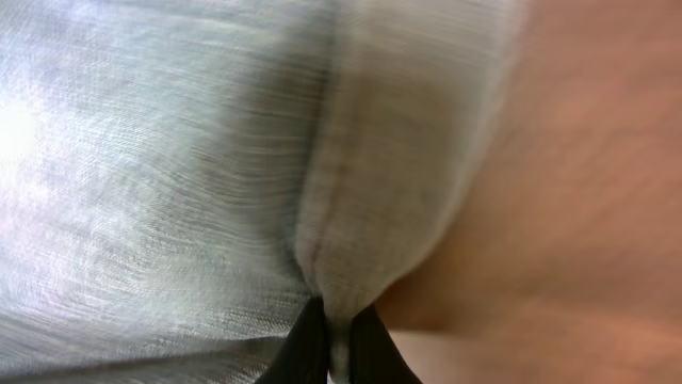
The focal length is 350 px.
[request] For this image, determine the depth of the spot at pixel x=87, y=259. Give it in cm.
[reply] 10.6
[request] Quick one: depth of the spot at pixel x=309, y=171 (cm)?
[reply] 9.2
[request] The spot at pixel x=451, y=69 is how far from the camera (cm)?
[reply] 8.3
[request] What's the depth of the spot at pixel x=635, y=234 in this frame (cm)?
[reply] 8.6
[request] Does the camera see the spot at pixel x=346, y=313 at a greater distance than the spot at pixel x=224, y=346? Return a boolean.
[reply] False
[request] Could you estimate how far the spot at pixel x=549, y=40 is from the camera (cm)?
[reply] 7.8
